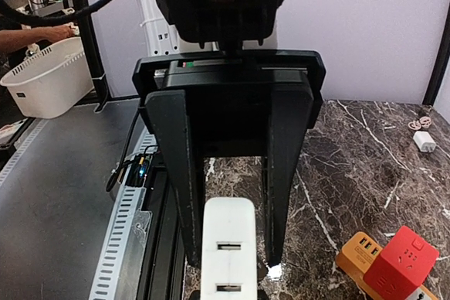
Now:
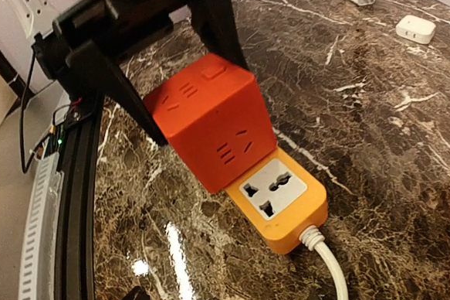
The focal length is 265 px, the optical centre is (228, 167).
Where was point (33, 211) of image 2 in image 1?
[113, 236]
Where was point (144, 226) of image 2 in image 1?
hidden
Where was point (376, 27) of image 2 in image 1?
[427, 181]
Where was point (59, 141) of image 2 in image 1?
[146, 176]
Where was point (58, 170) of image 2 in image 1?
[145, 206]
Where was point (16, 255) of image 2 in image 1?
[87, 269]
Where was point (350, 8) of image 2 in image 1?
[413, 151]
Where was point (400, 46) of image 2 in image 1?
[438, 206]
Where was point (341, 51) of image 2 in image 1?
[397, 198]
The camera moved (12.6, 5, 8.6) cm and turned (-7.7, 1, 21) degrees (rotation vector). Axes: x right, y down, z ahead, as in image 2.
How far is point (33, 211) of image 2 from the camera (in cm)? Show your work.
Same point in image 1: (113, 236)
Lens distortion: too large to triangulate
Depth ≈ 29.3 cm
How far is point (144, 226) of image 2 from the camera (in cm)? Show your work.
Same point in image 1: hidden, so can't triangulate
Depth ≈ 23.4 cm
